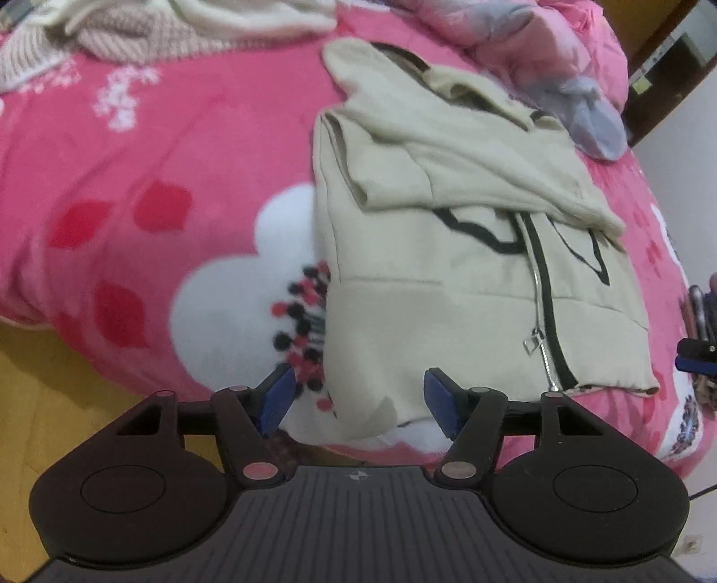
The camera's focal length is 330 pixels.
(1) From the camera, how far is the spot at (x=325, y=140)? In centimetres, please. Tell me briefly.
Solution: Relative to the camera, the spot at (x=325, y=140) sits at a depth of 25.4 cm.
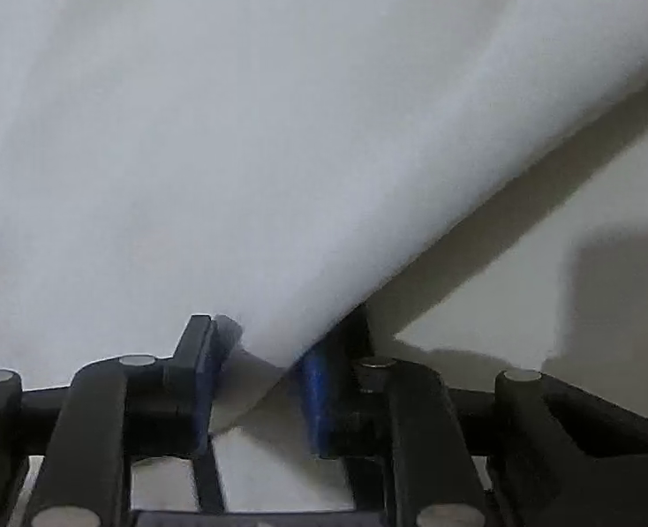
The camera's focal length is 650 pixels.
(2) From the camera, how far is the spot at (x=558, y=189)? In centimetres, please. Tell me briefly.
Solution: Relative to the camera, the spot at (x=558, y=189) sits at a depth of 14.9 cm.
